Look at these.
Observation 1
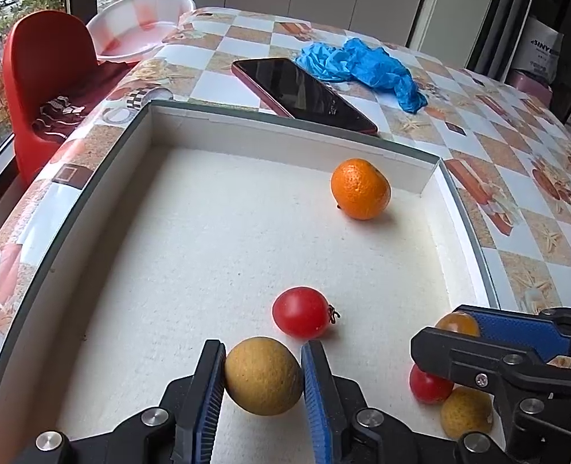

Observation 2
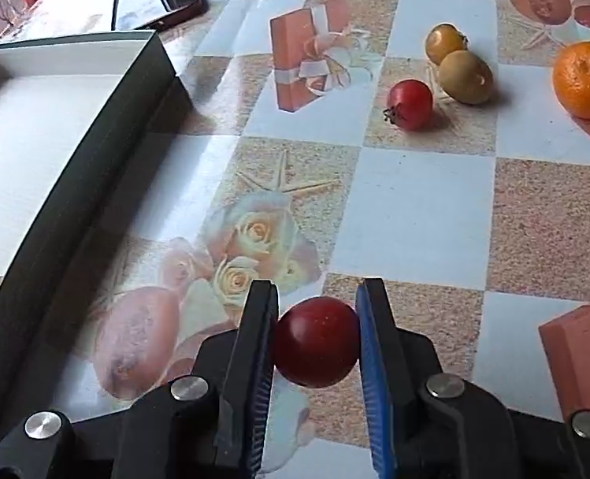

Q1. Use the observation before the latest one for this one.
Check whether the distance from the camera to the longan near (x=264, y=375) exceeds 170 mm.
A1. No

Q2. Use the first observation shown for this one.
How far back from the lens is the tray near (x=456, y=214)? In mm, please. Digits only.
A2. 206

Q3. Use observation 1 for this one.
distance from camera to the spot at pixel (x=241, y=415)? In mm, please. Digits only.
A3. 127

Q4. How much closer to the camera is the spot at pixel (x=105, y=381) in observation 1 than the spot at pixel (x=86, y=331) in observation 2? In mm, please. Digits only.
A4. 87

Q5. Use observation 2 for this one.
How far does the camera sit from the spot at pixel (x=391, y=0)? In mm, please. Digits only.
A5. 280

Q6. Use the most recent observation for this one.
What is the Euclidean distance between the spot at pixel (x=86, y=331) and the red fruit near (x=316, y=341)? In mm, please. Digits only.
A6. 144

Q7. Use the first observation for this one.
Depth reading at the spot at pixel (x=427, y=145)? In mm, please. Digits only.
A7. 318

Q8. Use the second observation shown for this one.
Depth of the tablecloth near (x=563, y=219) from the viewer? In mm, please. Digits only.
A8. 181

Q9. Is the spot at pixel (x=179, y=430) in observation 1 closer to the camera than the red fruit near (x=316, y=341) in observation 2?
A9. Yes

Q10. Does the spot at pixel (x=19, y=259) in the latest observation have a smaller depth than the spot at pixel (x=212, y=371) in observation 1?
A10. No

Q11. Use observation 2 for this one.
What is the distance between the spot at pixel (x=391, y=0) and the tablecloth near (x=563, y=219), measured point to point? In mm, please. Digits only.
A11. 184

